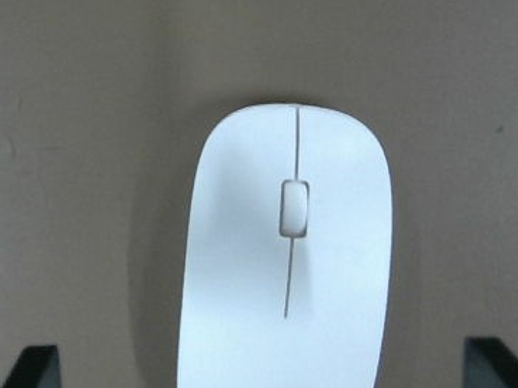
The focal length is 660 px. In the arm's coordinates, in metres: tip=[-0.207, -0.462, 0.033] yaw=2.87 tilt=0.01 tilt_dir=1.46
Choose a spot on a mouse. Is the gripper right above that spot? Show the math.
Mouse: at (288, 231)
Going straight down, the gripper lands at: (250, 308)
Error right in the image: about 0.011 m
Error up in the image: about 0.023 m
Image right, in the arm's axes = (cos(yaw), sin(yaw)) = (cos(2.87), sin(2.87)) = (-0.963, 0.268)
Image up, in the arm's axes = (-sin(yaw), cos(yaw)) = (-0.268, -0.963)
Move = error right * image right + error up * image up = 0.011 * (-0.963, 0.268) + 0.023 * (-0.268, -0.963) = (-0.017, -0.019) m
Target = tip + move = (-0.207, -0.462) + (-0.017, -0.019) = (-0.224, -0.481) m
Length of the move = sqrt((-0.017)^2 + (-0.019)^2) = 0.025 m
Lined up (within 0.02 m)? 0.025 >= 0.02, so no
